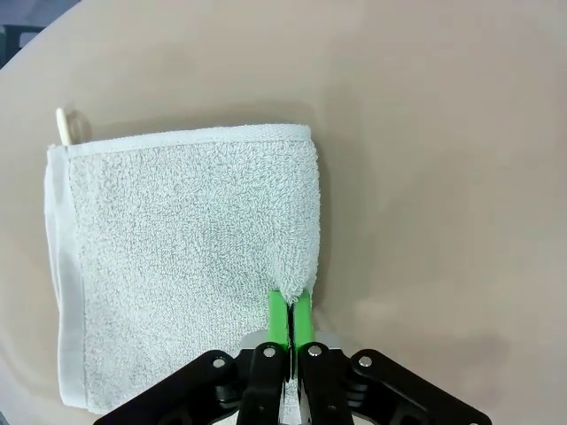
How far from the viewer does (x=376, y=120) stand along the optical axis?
135mm

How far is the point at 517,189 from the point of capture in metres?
0.126

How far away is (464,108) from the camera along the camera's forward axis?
12.4 centimetres

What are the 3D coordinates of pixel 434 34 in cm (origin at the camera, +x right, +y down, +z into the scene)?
(6.9, -8.6, 12.0)

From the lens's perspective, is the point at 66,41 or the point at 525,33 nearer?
the point at 525,33

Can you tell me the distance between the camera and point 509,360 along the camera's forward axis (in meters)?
0.143

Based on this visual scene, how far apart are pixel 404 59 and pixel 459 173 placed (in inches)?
2.26

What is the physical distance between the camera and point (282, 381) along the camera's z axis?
0.284 feet

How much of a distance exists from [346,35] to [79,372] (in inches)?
9.55

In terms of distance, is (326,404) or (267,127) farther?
(267,127)

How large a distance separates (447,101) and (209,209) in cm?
11.9

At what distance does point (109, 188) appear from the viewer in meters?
0.147

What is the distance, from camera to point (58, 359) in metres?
0.154

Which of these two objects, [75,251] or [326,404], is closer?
[326,404]

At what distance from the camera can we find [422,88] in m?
0.127

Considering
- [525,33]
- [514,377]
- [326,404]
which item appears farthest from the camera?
[514,377]

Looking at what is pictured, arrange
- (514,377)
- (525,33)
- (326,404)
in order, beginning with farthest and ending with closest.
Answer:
(514,377)
(525,33)
(326,404)

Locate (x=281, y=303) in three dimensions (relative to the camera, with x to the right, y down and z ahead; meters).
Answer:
(-0.002, 0.036, 0.134)

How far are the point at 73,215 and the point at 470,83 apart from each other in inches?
8.52

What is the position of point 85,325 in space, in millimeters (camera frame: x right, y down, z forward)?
(-122, 65, 163)

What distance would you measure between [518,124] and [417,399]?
129mm

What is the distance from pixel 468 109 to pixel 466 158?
0.91 inches

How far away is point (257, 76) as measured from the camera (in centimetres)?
14.3
